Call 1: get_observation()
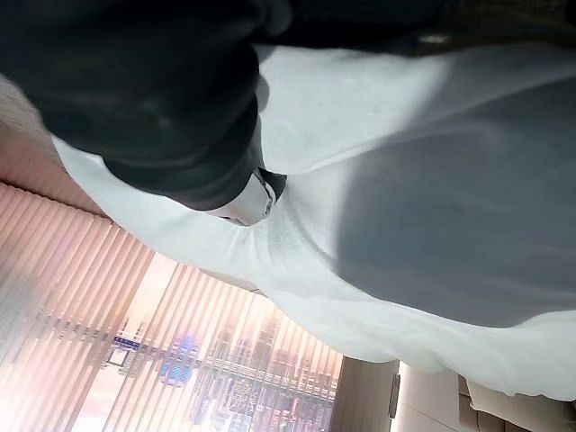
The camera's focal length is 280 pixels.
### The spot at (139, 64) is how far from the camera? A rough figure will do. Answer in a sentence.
The distance from the camera to the spot at (139, 64) is 0.06 metres.

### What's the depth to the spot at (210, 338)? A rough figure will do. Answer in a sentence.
The z-distance from the camera to the spot at (210, 338) is 1.51 metres.

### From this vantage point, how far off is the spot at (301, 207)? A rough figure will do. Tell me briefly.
The depth of the spot at (301, 207) is 0.12 metres.

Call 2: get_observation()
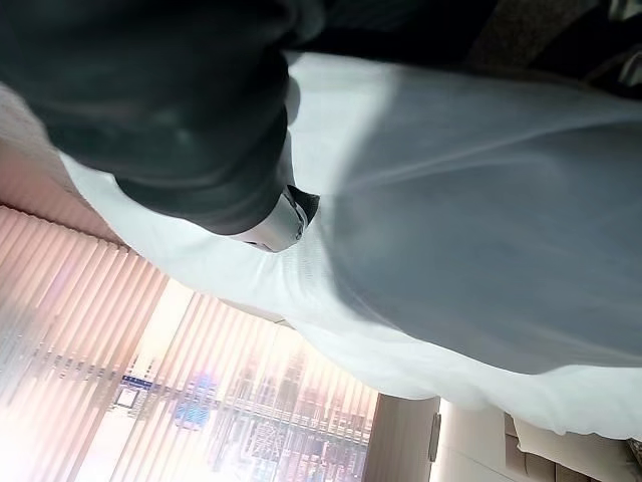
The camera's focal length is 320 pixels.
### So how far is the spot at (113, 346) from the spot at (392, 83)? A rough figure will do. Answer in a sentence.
Measured point to point, the spot at (113, 346) and the spot at (392, 83) are 1.68 metres apart.

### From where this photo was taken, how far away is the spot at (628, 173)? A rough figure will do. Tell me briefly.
The scene depth at the spot at (628, 173) is 0.08 metres.

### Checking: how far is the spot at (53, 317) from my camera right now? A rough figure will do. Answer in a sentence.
In camera coordinates, the spot at (53, 317) has a depth of 1.37 metres.

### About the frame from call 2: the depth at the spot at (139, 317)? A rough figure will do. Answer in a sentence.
The camera is separated from the spot at (139, 317) by 1.50 metres.

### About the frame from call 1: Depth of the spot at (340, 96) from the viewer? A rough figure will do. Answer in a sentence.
The distance between the lens and the spot at (340, 96) is 0.07 metres.

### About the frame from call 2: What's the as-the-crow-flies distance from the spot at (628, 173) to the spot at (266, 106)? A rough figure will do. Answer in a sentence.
From the spot at (628, 173) to the spot at (266, 106) it is 0.09 metres.

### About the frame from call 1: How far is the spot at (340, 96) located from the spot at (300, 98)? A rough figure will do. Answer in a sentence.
The distance of the spot at (340, 96) from the spot at (300, 98) is about 0.01 metres.

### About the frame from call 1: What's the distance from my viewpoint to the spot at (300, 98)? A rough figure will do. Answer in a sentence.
Relative to the camera, the spot at (300, 98) sits at a depth of 0.07 metres.

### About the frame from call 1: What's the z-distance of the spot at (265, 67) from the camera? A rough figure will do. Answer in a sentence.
The estimated depth of the spot at (265, 67) from the camera is 0.07 metres.

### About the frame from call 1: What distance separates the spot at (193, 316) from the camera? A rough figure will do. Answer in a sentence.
Measured from the camera, the spot at (193, 316) is 1.51 metres away.

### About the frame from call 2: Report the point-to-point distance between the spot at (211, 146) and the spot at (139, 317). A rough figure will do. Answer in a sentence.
The vector from the spot at (211, 146) to the spot at (139, 317) has a length of 1.66 metres.

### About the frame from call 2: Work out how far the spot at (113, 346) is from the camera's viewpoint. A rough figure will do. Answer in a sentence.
The distance from the camera to the spot at (113, 346) is 1.43 metres.

